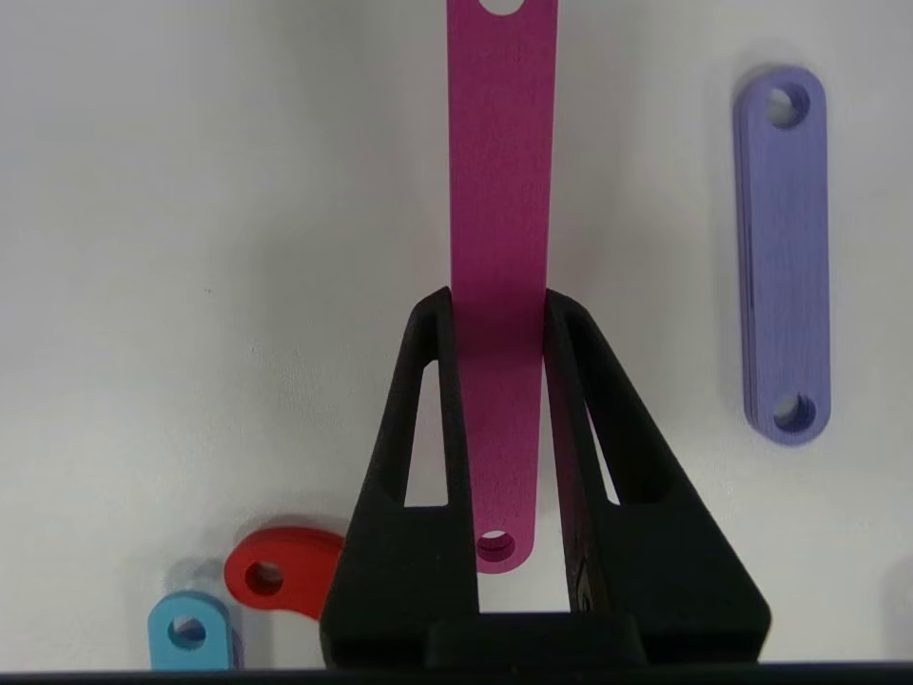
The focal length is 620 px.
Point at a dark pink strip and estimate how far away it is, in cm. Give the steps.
Pixel: (502, 190)
Edge pixels: (451, 286), (546, 286)
Apparent span = 546 − 451 = 95 px
Real span ≈ 1.8 cm
Distance = focal length × real span / apparent span = 620 × 1.8 / 95 = 11.7 cm
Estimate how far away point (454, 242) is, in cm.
11.2
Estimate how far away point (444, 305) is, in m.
0.117
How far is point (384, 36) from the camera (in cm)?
14.3
